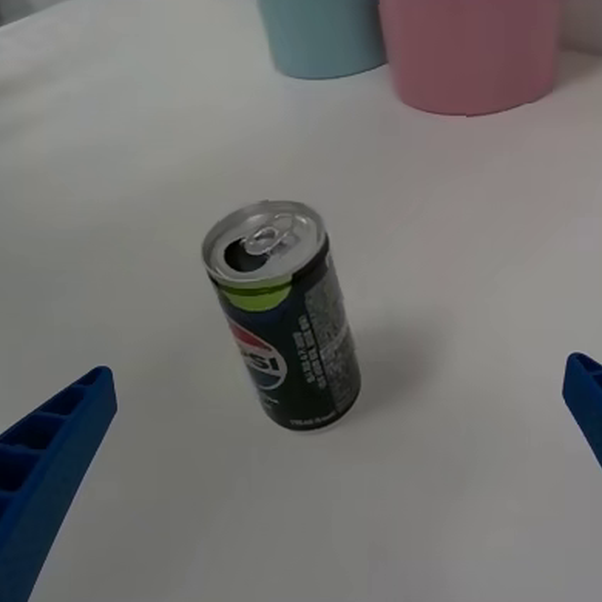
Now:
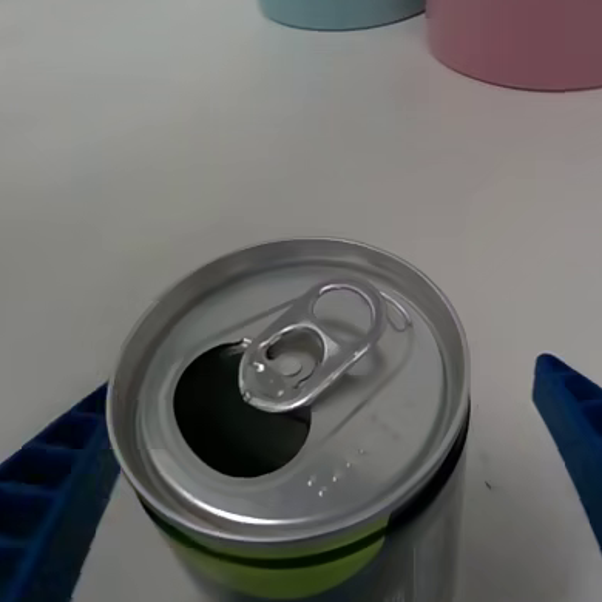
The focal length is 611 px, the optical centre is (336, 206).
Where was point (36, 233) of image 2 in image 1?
[131, 229]
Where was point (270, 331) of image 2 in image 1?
[256, 231]
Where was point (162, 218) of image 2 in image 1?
[210, 215]
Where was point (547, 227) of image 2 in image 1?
[448, 204]
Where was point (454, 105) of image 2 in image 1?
[403, 129]
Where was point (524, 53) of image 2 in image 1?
[447, 90]
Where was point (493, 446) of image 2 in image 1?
[395, 320]
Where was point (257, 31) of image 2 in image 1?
[269, 82]
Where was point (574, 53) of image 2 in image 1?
[481, 88]
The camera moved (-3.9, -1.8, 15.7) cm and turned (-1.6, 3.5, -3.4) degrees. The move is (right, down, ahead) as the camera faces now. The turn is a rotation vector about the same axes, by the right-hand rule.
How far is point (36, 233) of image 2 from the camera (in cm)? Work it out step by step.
Match in image 1: (131, 229)
Lens distortion: small
With the camera's turn undone = (131, 229) rotated by (1.6, -3.5, 3.4) degrees = (88, 199)
Disparity in x = 88 - 36 = 52 px
Pixels from centre = 88 - 336 = -248 px
Depth = (focal length * move right - pixels from centre * move ahead) / disparity = (611 * (-3.9) - (-248) * 15.7) / 52 = (-2382.9 - (-3893.6)) / 52 = 1510.7 / 52 = 29.1 cm
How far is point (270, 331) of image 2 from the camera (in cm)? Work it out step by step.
Match in image 1: (256, 231)
Lens distortion: small
With the camera's turn undone = (256, 231) rotated by (1.6, -3.5, 3.4) degrees = (217, 208)
Disparity in y = 208 - 331 = -123 px
Pixels from centre = 208 - 206 = 2 px
Depth = (focal length * move down - pixels from centre * move ahead) / disparity = (611 * (-1.8) - 2 * 15.7) / (-123) = (-1099.8 - 31.4) / (-123) = -1131.2 / (-123) = 9.2 cm
